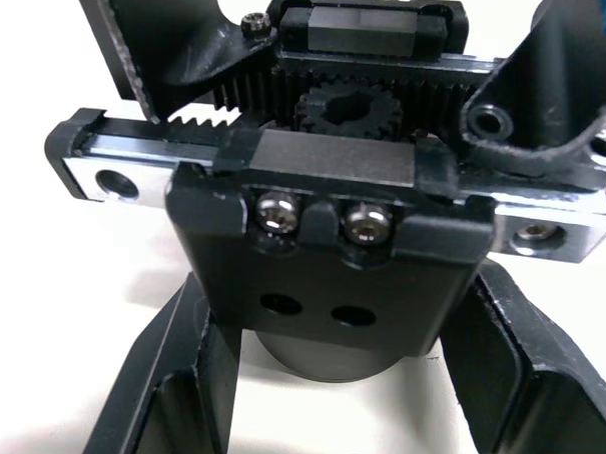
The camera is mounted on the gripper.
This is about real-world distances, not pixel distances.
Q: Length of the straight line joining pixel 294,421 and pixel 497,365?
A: 4.7 cm
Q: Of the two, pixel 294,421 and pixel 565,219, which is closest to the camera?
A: pixel 565,219
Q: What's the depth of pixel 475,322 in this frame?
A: 6.7 cm
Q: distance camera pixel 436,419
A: 8.8 cm
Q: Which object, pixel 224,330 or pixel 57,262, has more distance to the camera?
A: pixel 57,262
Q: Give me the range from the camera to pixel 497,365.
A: 6.2 cm
